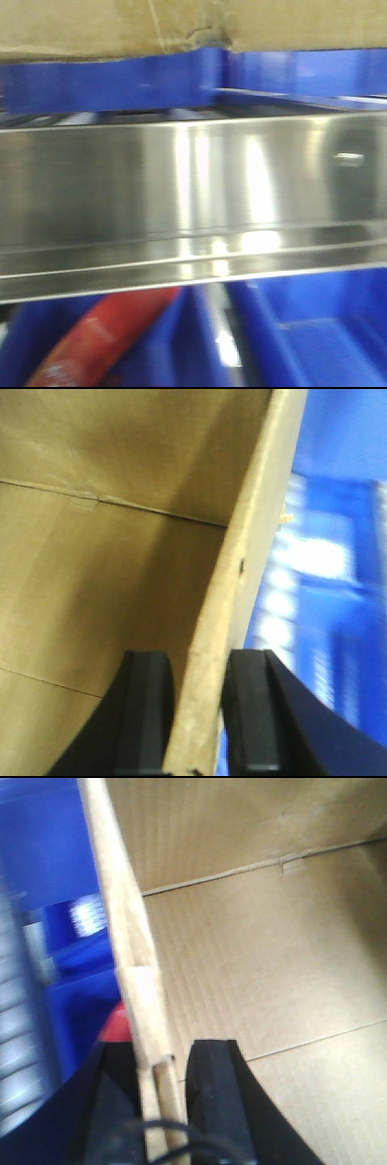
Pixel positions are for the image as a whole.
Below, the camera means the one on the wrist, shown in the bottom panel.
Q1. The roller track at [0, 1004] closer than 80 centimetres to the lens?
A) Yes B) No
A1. A

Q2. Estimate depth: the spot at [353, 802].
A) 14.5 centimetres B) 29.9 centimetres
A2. B

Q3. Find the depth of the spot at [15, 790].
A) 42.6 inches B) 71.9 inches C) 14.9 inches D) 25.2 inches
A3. C

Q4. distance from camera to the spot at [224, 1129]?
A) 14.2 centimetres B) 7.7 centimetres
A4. B

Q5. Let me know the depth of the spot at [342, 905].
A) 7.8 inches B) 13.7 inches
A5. B

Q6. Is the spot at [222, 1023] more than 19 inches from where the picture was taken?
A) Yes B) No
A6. B

